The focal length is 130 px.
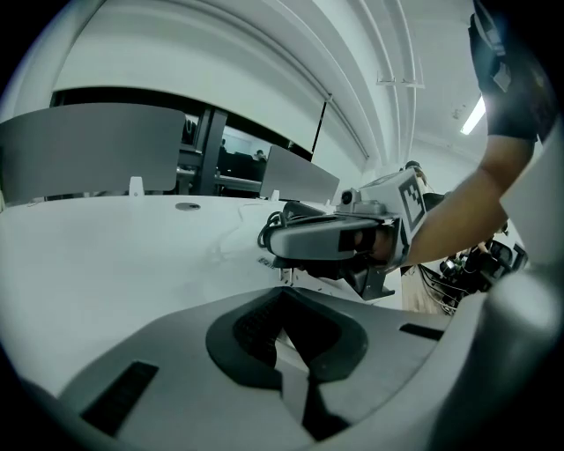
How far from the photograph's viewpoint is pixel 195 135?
1.856 ft

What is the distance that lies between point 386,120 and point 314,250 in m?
2.468

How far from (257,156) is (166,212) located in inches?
29.29

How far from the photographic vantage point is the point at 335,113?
1072 mm

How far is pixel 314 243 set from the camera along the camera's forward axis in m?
0.105

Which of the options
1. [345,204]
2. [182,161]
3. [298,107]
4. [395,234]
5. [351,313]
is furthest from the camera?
[298,107]

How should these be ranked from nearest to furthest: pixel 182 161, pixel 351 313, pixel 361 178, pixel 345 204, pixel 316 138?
pixel 351 313, pixel 345 204, pixel 182 161, pixel 316 138, pixel 361 178

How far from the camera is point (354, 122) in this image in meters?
1.226

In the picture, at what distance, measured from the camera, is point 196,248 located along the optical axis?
7.24 inches

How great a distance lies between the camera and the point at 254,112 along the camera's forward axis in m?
0.630

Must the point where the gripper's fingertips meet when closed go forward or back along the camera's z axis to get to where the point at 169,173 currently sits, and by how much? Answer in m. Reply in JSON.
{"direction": "forward", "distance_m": 0.200}

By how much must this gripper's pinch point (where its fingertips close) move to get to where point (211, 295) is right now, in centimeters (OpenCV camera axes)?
(-8.2, 2.4, 1.4)

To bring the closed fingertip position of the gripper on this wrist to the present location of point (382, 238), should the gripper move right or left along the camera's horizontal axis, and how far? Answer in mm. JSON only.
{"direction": "right", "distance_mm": 97}

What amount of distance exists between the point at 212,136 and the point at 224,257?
69.8 cm

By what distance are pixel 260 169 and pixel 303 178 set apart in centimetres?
34.9

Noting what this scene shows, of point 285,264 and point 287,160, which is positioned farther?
point 287,160

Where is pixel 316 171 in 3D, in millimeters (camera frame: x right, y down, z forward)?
(233, -331, 790)

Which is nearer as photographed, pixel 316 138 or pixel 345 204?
pixel 345 204

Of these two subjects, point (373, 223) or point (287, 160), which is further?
point (287, 160)

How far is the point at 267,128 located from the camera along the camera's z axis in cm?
73.6

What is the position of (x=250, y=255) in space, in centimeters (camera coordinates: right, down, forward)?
(-4.7, 5.2, 21.0)

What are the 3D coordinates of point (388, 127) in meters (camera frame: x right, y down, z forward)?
(1.687, -1.506, 1.449)

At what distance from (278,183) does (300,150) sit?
609 mm

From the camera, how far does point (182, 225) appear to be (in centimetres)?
22.9

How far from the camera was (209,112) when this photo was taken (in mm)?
523

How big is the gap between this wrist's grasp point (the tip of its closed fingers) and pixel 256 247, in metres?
0.136

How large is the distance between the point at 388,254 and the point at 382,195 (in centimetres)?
6.4
